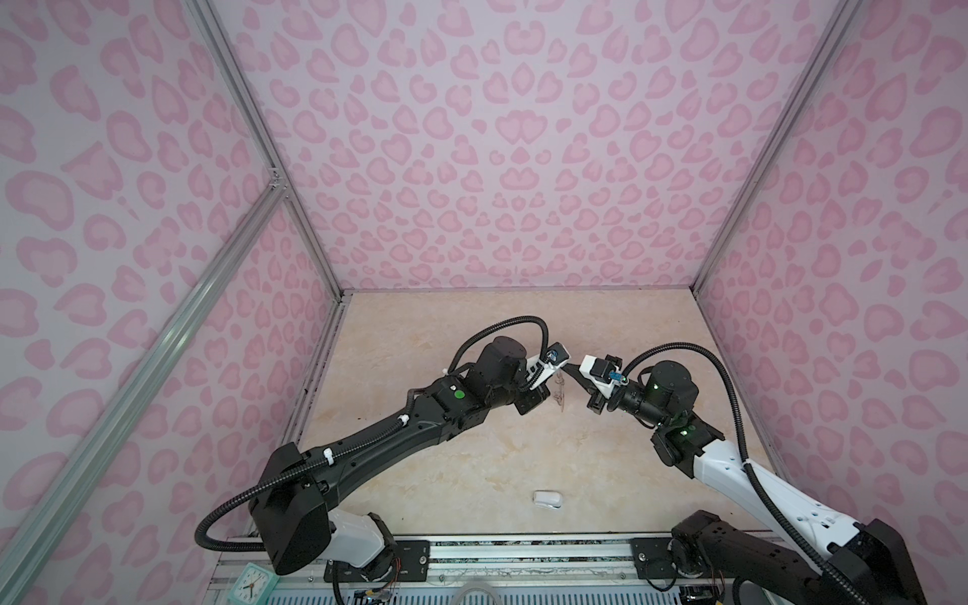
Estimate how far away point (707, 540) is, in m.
0.620
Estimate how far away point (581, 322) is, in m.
1.144
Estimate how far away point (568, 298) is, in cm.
120.9
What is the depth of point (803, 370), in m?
0.858
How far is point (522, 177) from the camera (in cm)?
97.7
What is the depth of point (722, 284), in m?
1.145
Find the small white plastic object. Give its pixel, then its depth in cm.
(544, 498), 81.0 cm
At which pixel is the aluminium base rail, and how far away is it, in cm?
(652, 556), 75.0 cm
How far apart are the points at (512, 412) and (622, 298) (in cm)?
53.7
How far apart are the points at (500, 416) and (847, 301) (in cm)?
76.8
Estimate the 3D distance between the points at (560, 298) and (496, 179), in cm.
42.4
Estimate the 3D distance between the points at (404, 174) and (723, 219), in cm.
88.5
